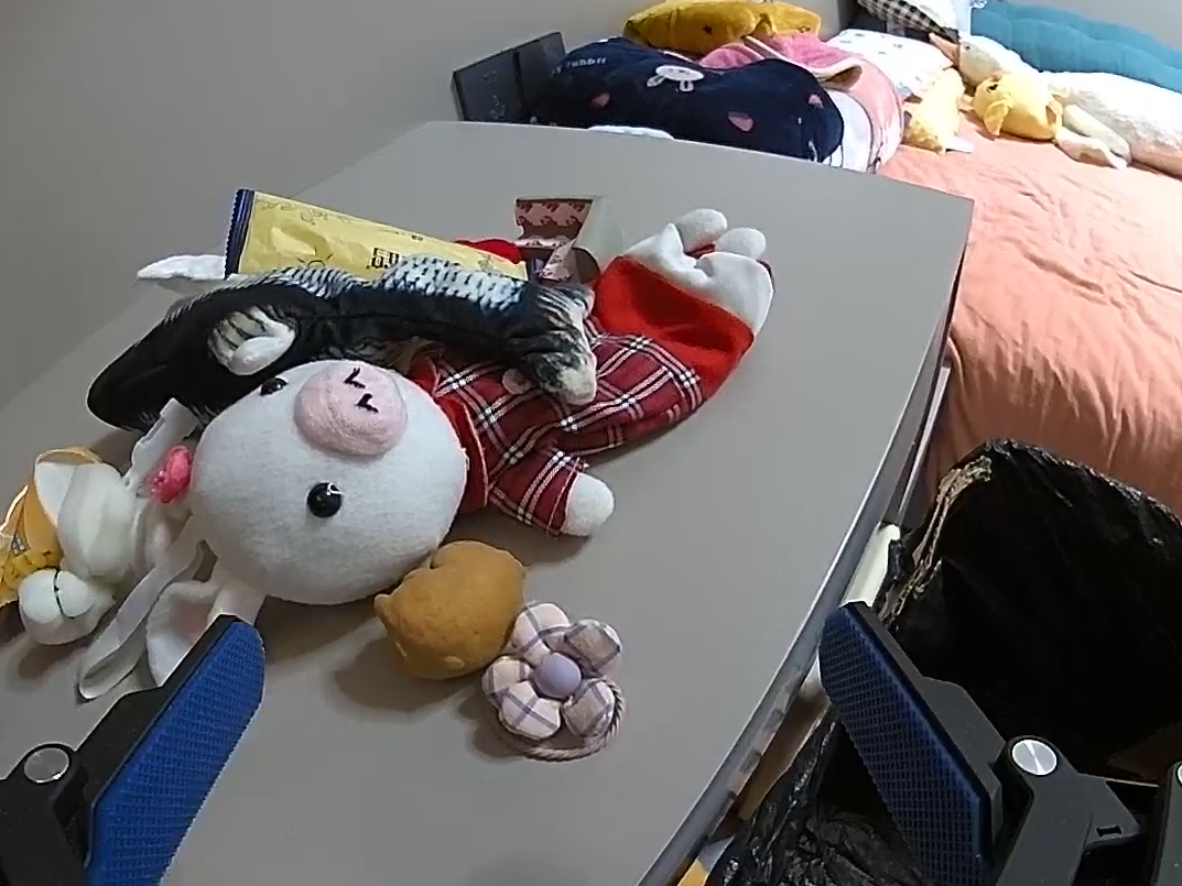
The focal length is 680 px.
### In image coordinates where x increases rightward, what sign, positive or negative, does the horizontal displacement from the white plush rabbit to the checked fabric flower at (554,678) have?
positive

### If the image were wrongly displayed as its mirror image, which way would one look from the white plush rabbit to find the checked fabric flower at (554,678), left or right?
left

